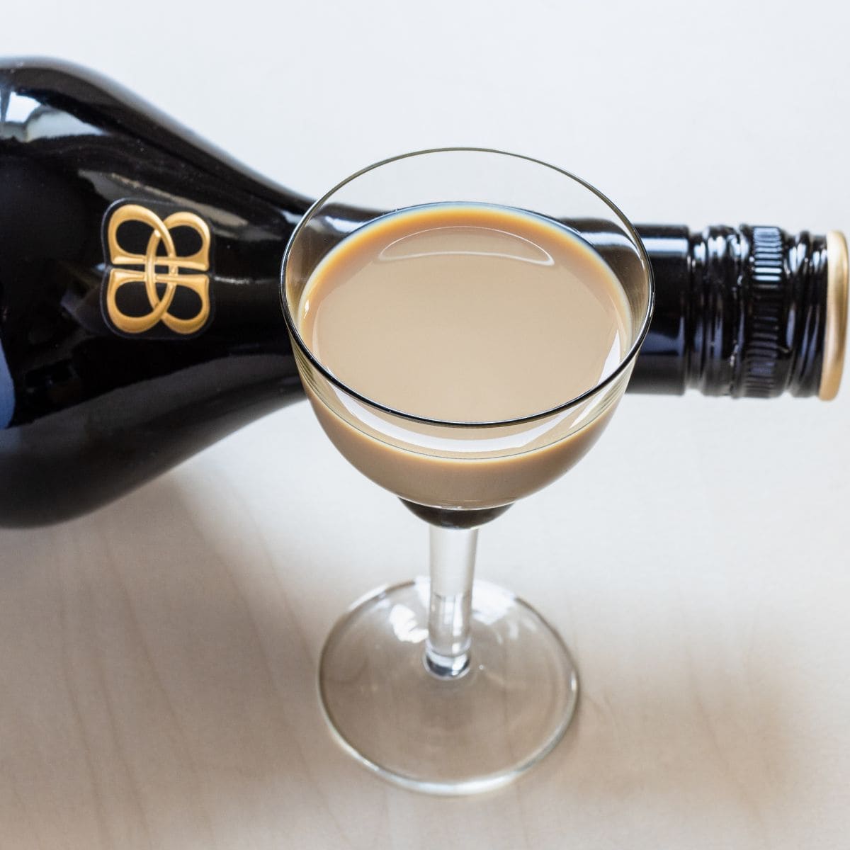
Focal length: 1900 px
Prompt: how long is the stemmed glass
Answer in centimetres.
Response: 11.6

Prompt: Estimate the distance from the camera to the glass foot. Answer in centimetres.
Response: 36.6

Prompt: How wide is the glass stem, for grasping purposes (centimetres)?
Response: 0.8

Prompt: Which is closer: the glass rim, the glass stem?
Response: glass rim

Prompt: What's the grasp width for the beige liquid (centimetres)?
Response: 5.3

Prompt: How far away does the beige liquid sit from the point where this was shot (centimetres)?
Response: 31.9

